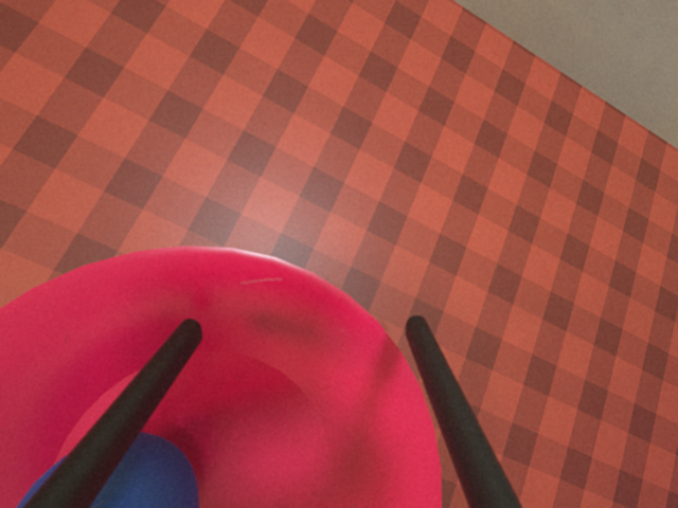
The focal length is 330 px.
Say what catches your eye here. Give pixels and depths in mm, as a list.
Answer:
- plate (244, 397): 118 mm

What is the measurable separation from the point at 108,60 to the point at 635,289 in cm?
25.7

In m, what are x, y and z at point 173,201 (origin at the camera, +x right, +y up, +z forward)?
(-0.061, 0.019, 0.124)

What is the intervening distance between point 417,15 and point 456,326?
147 mm

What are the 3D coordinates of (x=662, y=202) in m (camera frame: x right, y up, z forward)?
(0.176, 0.028, 0.182)

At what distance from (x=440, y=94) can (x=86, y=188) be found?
0.496 ft

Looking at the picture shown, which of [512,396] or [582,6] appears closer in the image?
[512,396]

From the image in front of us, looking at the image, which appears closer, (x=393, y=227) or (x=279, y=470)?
(x=279, y=470)

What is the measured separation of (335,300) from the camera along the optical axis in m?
0.113

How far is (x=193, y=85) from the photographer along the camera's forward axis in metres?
0.131

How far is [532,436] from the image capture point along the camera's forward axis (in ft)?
0.481

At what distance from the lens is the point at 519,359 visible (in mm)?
150

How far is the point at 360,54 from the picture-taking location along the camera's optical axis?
0.149 meters

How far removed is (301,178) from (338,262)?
3.8 centimetres

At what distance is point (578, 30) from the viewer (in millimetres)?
407

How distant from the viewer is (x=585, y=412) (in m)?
0.154

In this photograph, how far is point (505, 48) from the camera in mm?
169

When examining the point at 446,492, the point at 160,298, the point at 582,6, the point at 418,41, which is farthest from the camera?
the point at 582,6
